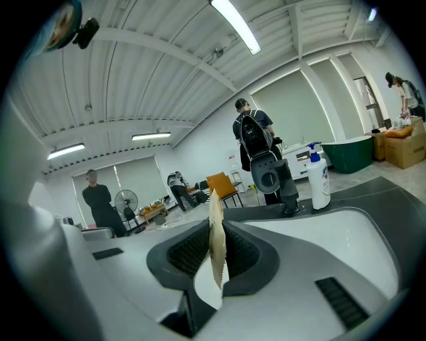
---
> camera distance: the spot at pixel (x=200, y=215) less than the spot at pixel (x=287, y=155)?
no
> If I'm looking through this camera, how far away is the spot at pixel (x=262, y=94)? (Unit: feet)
7.1
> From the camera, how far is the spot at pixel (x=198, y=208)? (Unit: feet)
10.0
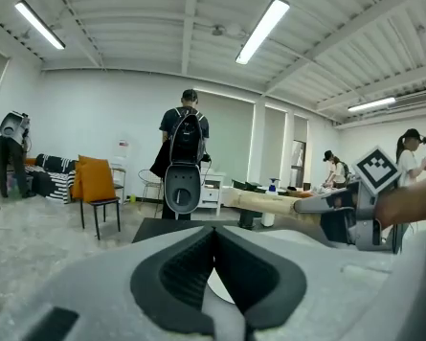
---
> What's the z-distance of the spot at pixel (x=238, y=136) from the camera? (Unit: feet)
10.7
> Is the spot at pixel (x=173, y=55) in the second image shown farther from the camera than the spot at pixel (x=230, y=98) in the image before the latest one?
no
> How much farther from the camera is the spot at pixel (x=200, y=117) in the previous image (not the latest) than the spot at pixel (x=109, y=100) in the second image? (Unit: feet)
2.6
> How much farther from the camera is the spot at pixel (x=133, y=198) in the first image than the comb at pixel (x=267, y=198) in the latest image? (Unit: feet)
7.8
